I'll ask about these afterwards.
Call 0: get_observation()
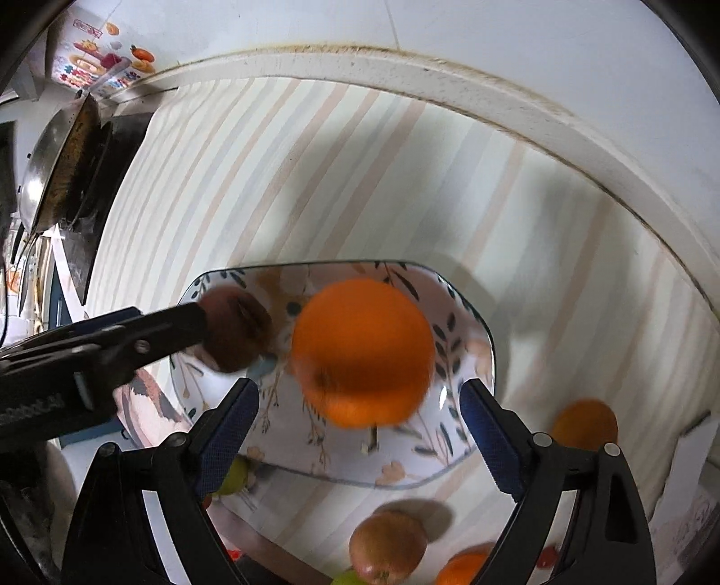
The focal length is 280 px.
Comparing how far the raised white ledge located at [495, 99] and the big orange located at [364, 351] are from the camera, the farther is the raised white ledge.
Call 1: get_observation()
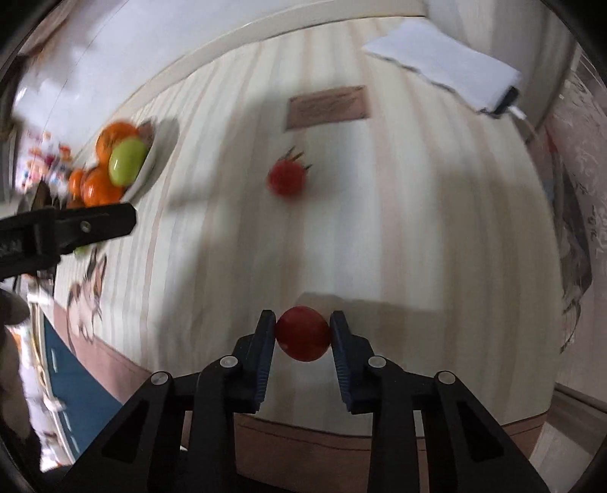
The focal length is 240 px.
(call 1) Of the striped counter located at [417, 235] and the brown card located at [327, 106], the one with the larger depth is the brown card.
